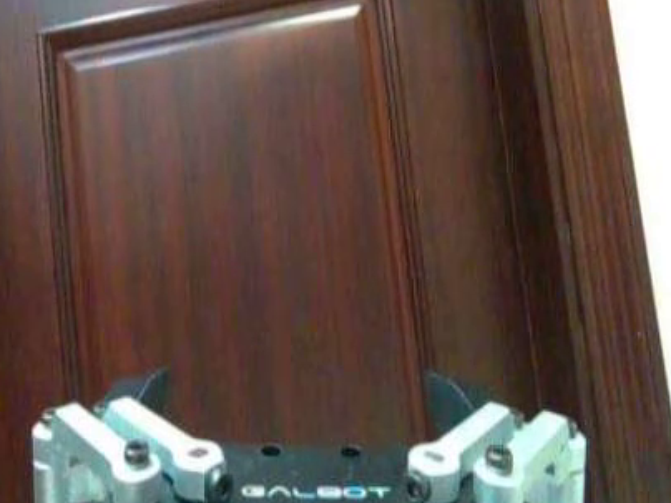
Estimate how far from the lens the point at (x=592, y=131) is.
It's roughly 0.60 metres from the lens.
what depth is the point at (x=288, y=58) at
0.70 metres, roughly.
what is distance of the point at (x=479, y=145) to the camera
The depth is 0.71 metres.
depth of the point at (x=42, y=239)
The depth is 0.66 metres.
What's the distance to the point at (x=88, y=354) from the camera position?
Close to 0.66 metres.
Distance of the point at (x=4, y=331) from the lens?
0.65 metres, roughly.
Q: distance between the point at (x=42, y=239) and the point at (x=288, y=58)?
Straight line: 0.36 metres.
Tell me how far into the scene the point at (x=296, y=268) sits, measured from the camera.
I'd say 0.69 metres.
